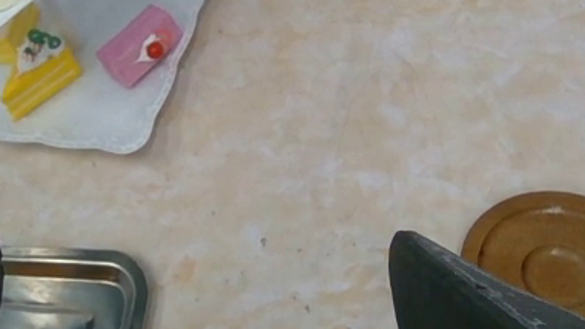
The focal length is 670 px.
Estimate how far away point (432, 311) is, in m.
0.121
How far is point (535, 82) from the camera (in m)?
0.470
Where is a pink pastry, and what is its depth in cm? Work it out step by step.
Pixel: (132, 53)
Edges: (109, 73), (172, 17)
Size in the image = √((172 − 109)² + (73 − 17)²) = 84 px
True size ≈ 6.9 cm
Distance = focal length × true size ÷ size in the image = 670 × 6.9 ÷ 84 = 55.0 cm
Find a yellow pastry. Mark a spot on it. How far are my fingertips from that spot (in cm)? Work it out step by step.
Where the fingertips would meet: at (194, 245), depth ≈ 14.9 cm
Yellow pastry: at (46, 71), depth ≈ 55.7 cm
Ahead = object depth − fingertip depth = 55.7 − 14.9 = 40.8 cm
Right of the fingertips ≈ -13.5 cm
Down from the fingertips ≈ -8.9 cm
Total distance = √(ahead² + right² + down²) = √(40.8² + (-13.5)² + (-8.9)²) = 43.9 cm
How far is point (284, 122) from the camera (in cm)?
50.5
